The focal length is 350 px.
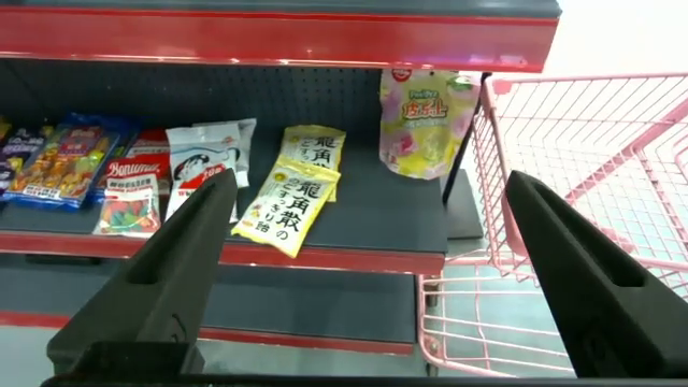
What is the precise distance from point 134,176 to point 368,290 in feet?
2.081

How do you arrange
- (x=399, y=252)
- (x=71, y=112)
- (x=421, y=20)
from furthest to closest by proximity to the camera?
1. (x=71, y=112)
2. (x=399, y=252)
3. (x=421, y=20)

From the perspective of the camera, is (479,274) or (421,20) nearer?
(421,20)

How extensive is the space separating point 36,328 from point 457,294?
3.926 feet

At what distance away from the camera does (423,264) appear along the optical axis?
0.639 m

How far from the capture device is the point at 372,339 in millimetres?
914

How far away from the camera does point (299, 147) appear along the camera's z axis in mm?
735

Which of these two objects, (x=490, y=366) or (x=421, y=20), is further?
(x=490, y=366)

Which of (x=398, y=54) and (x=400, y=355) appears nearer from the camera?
(x=398, y=54)

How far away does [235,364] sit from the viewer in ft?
3.216

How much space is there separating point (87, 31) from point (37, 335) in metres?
1.102

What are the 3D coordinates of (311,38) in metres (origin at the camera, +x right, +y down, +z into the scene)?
(-0.027, -0.129, 0.288)

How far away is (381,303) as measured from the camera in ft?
3.156

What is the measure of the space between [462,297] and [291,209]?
0.628 metres

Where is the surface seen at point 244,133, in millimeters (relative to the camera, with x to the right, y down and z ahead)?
(-208, -130, 742)

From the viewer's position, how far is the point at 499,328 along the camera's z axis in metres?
0.946

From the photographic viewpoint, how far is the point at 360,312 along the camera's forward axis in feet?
3.124

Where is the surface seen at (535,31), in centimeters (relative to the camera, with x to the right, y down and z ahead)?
(15.1, -12.9, 27.8)

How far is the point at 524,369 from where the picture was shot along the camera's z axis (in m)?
0.906

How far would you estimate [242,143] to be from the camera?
0.726m

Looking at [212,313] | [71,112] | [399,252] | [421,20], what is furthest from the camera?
[212,313]

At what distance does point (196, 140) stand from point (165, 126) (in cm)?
16.4

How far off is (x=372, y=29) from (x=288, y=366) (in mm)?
929
